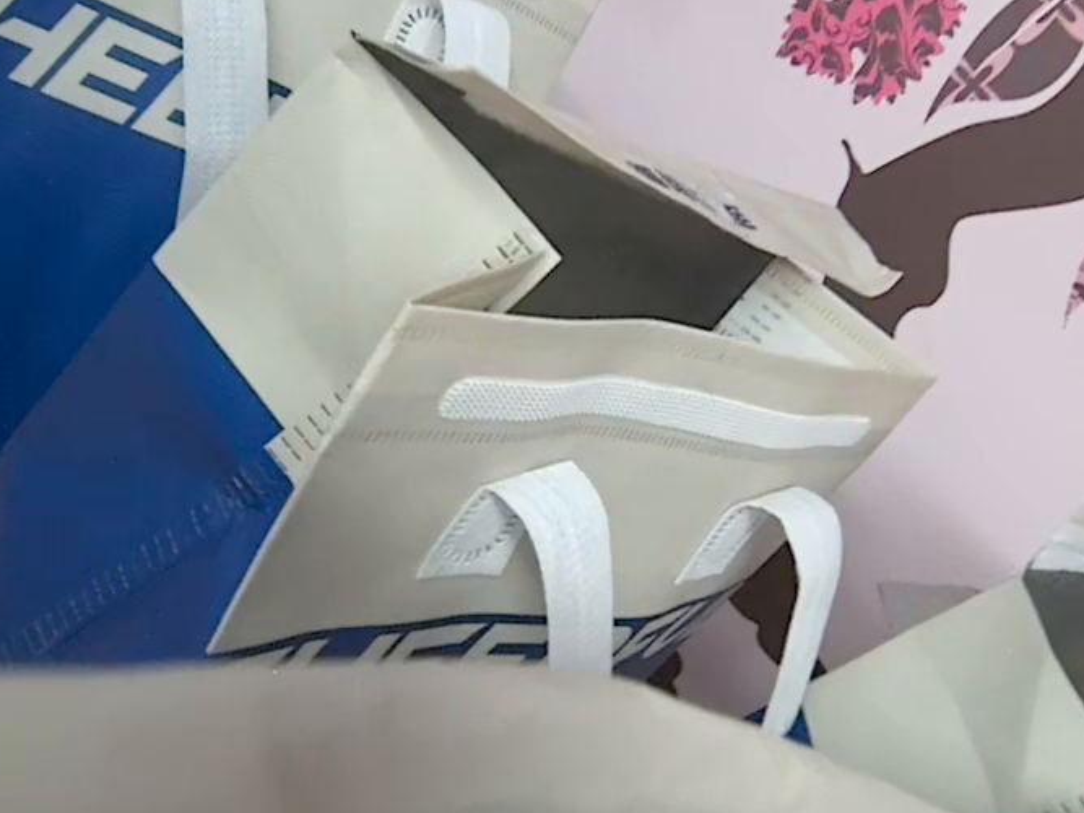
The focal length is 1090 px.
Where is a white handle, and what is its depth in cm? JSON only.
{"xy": [798, 514], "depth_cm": 27.9}
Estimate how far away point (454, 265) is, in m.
0.218
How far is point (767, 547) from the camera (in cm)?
30.0
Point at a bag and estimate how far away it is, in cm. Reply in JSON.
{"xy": [485, 379], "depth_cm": 21.7}
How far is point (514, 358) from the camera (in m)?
0.217
